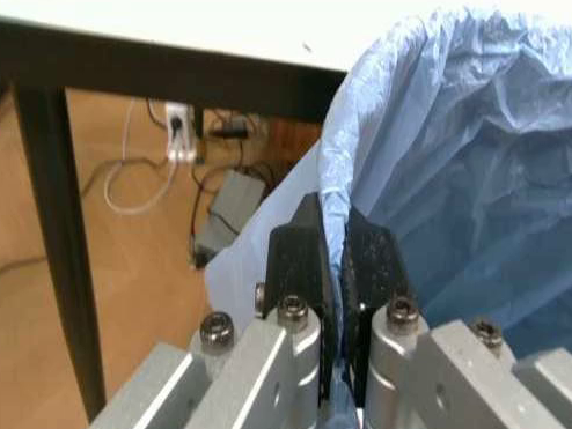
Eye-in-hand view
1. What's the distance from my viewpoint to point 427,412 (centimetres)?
7.5 cm
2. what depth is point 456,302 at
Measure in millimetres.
234 mm
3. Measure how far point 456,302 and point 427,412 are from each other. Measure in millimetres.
178 mm
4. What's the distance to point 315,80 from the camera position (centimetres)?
24.2 cm
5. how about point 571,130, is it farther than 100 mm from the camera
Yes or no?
yes
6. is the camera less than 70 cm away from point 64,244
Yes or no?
yes
